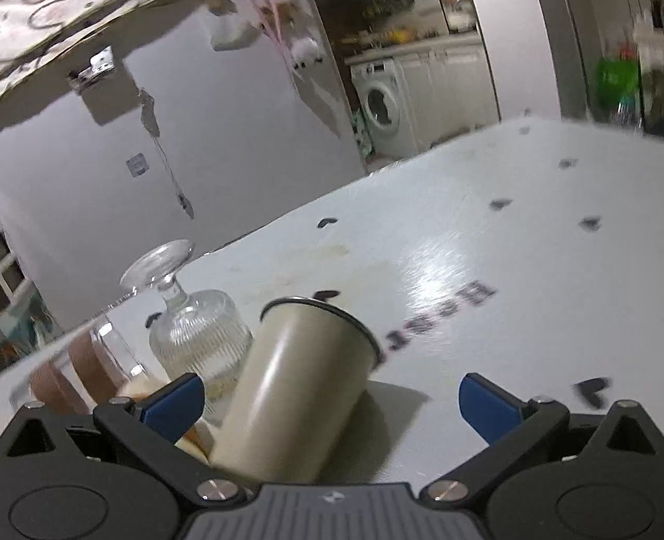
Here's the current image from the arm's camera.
Which one is more distant from the lens: the cream cup at (300, 391) or the white table at (516, 270)? Return JSON. -> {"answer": "white table"}
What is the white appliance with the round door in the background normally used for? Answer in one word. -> Laundry
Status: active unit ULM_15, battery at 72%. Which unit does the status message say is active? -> ULM_15
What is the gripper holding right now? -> The gripper isn't holding anything; its jaws are open.
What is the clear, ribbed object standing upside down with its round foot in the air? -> A stemmed glass
